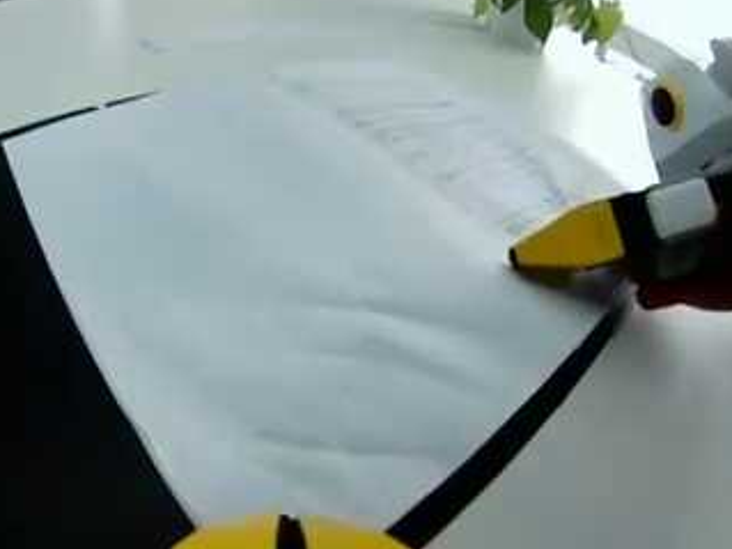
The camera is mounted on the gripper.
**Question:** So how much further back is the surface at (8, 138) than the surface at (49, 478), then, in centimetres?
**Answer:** 12.8

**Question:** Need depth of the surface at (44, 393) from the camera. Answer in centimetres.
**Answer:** 12.6

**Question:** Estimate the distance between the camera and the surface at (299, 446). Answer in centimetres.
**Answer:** 13.6

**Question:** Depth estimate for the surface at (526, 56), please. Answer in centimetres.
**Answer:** 74.5

